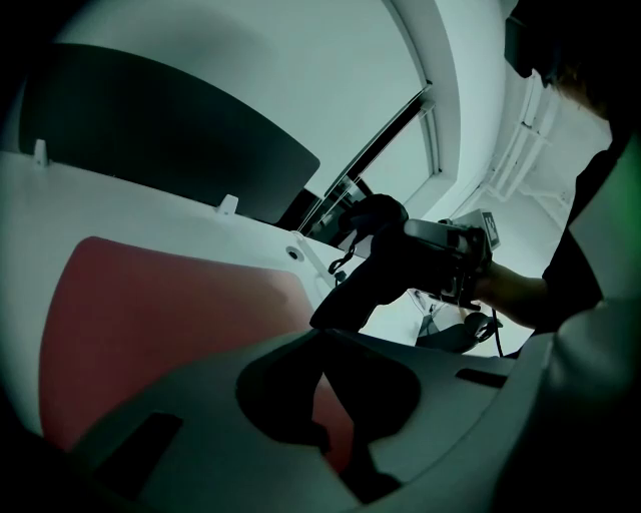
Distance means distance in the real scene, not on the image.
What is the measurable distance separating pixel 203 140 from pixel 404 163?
0.977 metres

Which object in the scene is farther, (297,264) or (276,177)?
(297,264)

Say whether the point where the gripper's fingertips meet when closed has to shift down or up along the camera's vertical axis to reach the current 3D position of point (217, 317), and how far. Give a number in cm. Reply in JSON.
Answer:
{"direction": "down", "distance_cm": 3.2}

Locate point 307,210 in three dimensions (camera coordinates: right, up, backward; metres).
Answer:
(-0.058, 0.230, -0.714)

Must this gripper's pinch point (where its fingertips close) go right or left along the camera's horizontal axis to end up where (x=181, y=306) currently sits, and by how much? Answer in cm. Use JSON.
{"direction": "left", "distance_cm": 19.5}

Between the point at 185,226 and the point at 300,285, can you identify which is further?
the point at 300,285

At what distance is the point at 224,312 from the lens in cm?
20.0

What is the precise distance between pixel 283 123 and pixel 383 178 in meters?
0.648

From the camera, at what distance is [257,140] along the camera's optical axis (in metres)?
0.255

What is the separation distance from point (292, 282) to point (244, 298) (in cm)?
13.0

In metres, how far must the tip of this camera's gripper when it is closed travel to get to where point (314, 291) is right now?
0.278

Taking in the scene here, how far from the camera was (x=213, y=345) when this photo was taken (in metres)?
0.157

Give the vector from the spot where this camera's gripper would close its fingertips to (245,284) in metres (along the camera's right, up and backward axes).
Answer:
(-0.144, 0.005, -0.151)

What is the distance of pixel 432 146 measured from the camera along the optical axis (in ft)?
2.302

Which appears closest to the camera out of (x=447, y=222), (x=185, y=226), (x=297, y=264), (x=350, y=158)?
(x=447, y=222)

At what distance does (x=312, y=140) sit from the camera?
17.21 inches

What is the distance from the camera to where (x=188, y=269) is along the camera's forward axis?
0.196 m

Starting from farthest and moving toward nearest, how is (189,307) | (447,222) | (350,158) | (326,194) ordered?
(326,194) > (350,158) > (447,222) > (189,307)

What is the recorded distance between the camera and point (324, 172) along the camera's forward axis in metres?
0.563

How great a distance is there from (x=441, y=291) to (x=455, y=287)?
0.070ft

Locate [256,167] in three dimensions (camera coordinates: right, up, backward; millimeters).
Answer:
(-143, 206, -299)

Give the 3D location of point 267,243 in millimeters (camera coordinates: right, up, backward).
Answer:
(-137, 37, -387)

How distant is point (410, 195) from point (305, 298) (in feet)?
3.850

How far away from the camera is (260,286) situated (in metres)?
0.281

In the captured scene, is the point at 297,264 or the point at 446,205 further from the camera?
the point at 446,205

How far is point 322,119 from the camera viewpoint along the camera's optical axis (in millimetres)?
389

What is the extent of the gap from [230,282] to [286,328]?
0.129 m
